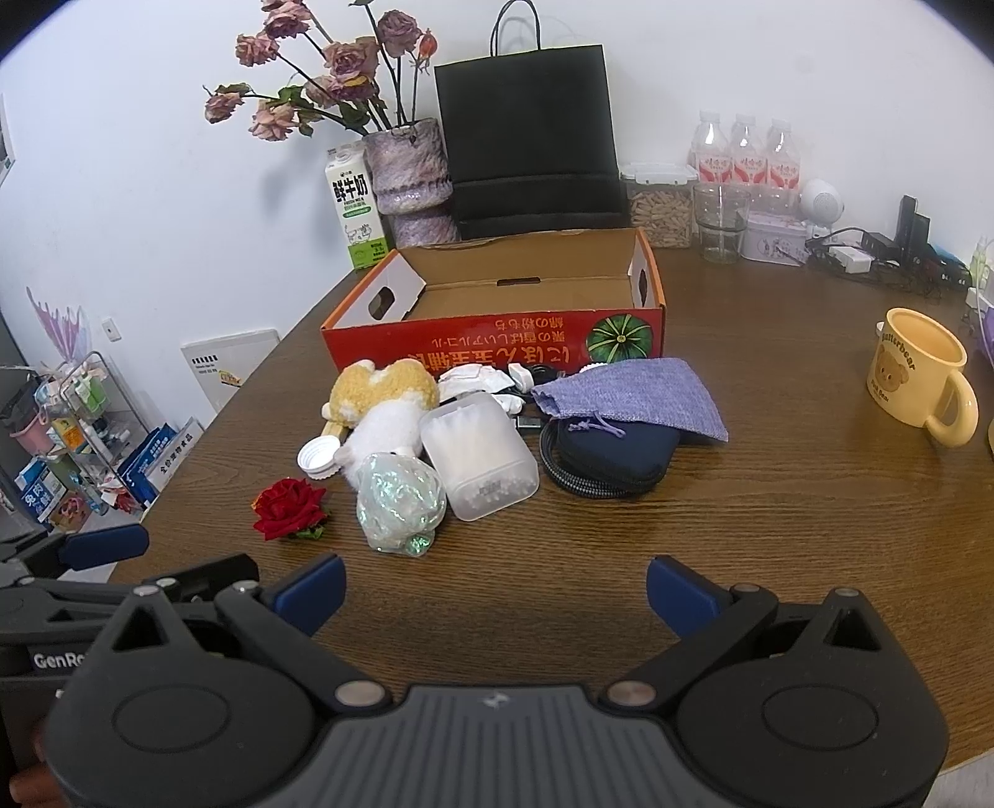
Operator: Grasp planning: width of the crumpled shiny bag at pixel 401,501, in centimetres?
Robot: 6
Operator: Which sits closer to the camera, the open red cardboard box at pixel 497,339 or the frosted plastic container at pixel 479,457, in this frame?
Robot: frosted plastic container
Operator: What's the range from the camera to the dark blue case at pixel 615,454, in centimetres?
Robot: 28
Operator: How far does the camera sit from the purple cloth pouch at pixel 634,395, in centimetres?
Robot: 32
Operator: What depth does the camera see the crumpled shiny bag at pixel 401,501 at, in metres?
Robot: 0.28
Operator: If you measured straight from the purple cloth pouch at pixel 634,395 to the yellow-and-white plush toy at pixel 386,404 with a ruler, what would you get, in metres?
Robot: 0.19
